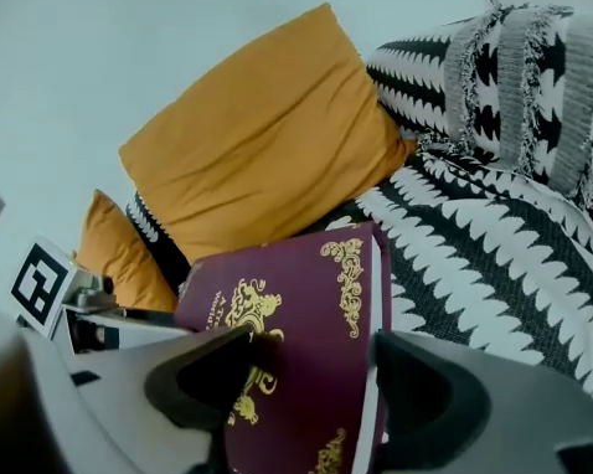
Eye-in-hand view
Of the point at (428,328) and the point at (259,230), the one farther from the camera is the point at (259,230).
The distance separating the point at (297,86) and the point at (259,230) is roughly 23.8 centimetres.
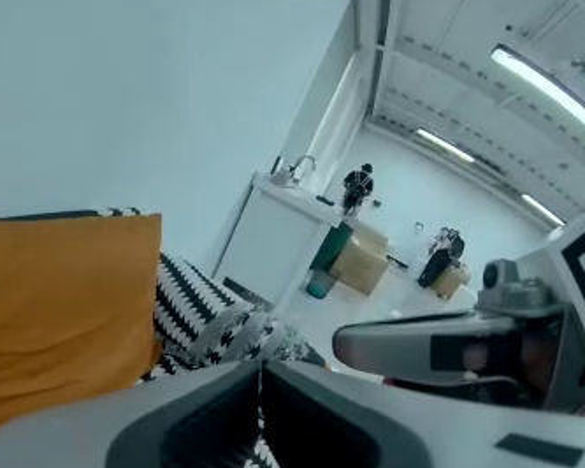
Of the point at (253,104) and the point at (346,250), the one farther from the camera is the point at (346,250).
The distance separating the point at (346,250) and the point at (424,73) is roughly 260.1 centimetres.
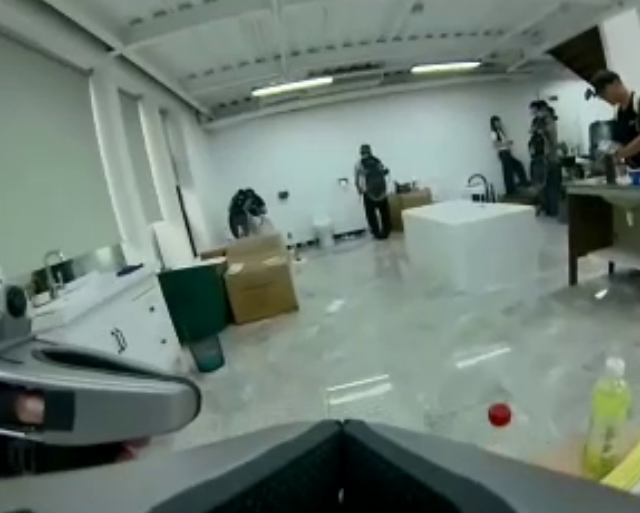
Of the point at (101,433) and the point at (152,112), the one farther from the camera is the point at (152,112).
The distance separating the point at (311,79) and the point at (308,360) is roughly 390.7 centimetres.
